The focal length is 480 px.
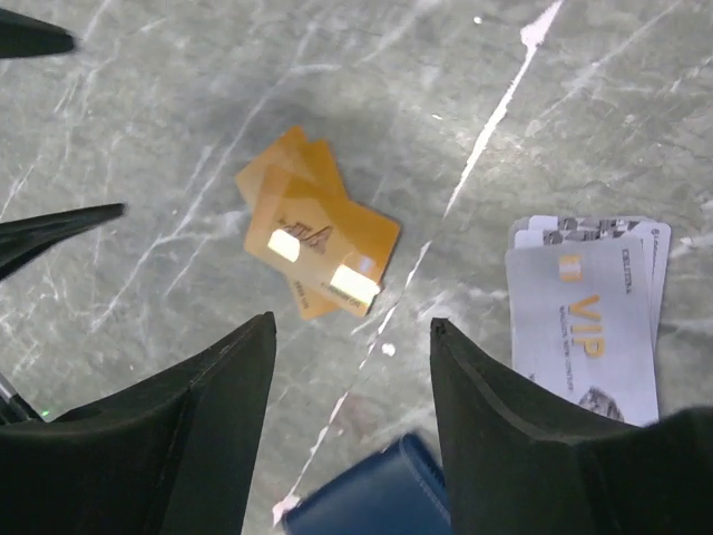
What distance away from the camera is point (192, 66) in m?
0.288

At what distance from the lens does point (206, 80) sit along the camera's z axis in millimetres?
284

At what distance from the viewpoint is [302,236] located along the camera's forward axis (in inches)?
10.45

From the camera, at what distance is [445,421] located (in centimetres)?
10.8

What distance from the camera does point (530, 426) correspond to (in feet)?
0.212

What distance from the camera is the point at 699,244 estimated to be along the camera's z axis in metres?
0.183

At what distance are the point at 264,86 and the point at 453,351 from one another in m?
0.210

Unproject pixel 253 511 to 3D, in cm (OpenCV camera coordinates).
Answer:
(-6.8, 16.0, 31.9)

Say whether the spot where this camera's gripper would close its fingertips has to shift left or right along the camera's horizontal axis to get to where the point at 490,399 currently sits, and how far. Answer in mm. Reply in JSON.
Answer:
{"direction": "right", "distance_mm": 25}

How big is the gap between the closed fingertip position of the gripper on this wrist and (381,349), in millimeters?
111

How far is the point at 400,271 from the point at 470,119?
80mm

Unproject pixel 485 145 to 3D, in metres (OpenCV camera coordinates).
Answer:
(0.058, -0.055, 0.216)

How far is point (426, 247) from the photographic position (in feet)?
0.775

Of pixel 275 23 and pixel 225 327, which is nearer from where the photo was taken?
pixel 275 23

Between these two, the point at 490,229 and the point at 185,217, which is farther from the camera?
the point at 185,217

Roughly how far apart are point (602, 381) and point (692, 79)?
0.408 feet

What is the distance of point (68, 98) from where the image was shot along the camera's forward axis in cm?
34.4

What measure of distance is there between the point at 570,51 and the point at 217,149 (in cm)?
19.5

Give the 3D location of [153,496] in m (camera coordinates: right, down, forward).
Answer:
(-0.027, 0.031, 0.065)

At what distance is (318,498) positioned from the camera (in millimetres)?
282

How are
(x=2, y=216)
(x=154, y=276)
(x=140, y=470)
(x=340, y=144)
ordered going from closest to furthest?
(x=140, y=470) < (x=340, y=144) < (x=154, y=276) < (x=2, y=216)

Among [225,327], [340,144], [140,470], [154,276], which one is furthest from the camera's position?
[154,276]

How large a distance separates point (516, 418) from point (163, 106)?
0.985ft

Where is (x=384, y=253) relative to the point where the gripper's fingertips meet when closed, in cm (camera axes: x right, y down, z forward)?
(1.6, -2.5, 9.5)

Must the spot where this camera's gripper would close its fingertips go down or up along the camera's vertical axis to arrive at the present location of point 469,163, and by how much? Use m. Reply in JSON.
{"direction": "up", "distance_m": 0.066}

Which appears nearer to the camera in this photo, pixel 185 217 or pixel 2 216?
pixel 185 217
